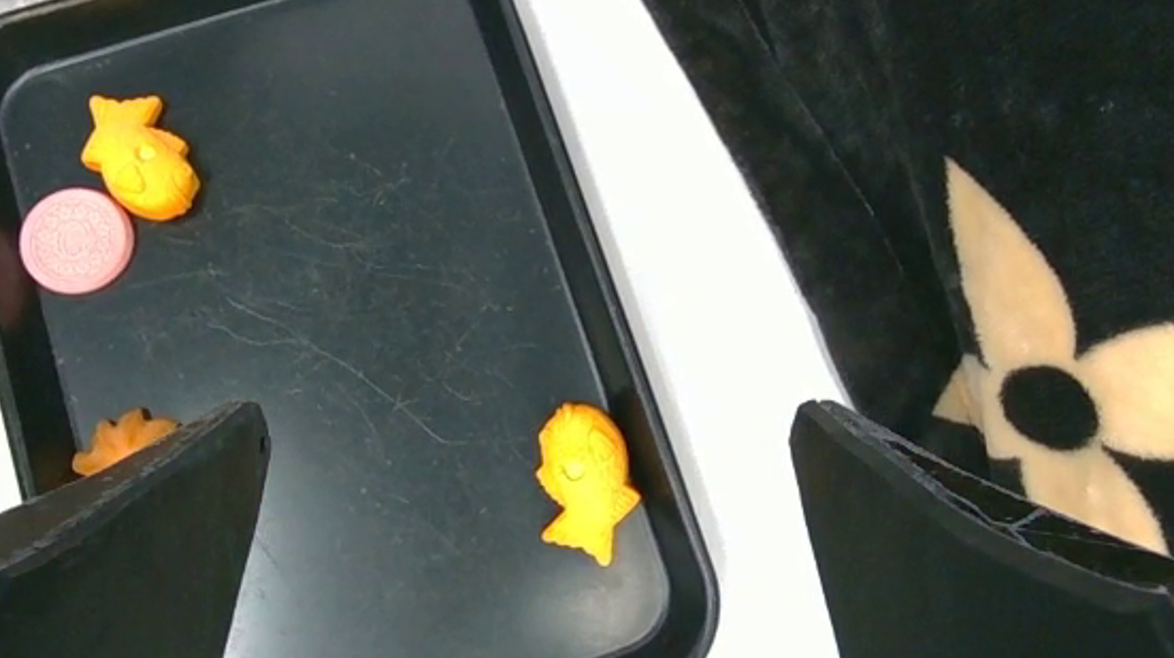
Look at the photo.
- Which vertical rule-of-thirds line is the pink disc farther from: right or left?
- Right.
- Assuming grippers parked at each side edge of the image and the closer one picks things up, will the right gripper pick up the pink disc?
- No.
